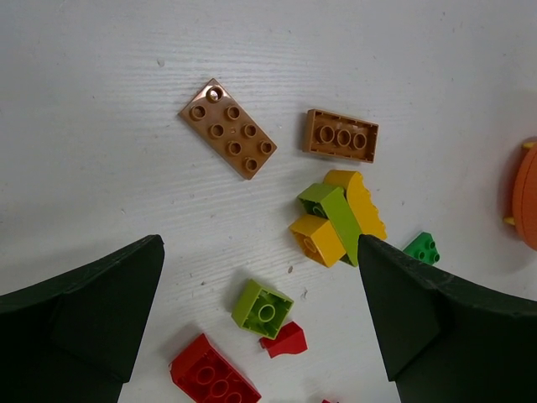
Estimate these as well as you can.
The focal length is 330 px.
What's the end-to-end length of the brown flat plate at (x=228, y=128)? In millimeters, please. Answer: 62 mm
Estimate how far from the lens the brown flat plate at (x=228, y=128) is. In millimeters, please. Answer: 215 mm
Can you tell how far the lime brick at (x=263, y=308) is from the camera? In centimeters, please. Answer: 23.0 cm
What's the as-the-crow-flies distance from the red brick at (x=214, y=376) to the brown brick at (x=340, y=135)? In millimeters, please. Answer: 198 mm
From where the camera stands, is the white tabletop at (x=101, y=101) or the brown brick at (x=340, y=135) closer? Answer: the white tabletop
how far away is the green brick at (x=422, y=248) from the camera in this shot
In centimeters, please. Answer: 31.6 cm
